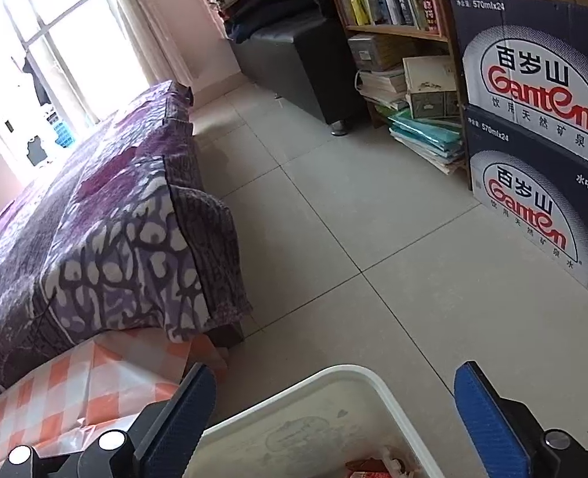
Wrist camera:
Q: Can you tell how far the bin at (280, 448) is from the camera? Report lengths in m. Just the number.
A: 0.338
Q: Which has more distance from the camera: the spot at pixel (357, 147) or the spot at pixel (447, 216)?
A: spot at pixel (357, 147)
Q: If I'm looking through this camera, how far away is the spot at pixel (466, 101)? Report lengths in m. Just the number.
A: 0.613
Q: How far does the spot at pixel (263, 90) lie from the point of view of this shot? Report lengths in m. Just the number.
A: 1.955
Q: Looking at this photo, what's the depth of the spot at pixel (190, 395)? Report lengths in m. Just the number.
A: 0.093
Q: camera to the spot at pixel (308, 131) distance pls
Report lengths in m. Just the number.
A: 1.298
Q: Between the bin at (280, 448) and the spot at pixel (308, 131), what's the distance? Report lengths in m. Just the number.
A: 1.147
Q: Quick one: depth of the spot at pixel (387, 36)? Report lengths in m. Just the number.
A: 0.843
